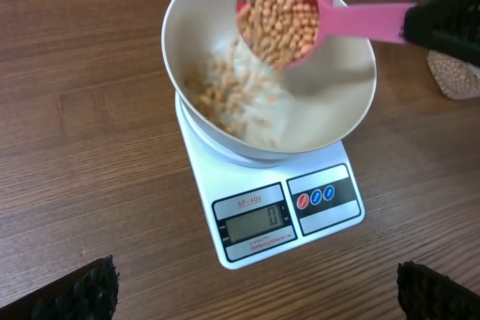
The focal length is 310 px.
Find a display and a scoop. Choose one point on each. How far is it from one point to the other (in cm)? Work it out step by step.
Display: at (252, 223), depth ≈ 27.2 cm
Scoop: at (371, 22), depth ≈ 18.2 cm
Offset across the image ≈ 15.6 cm
Depth offset = 27.2 − 18.2 = 9.0 cm
Straight-line distance = √(offset across the image² + depth offset²) = √(15.6² + 9.0²) = 18.0 cm
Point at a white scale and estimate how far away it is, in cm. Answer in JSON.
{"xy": [277, 205], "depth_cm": 28.1}
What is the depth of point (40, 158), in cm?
26.3
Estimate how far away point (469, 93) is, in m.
0.364
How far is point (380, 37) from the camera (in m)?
0.183
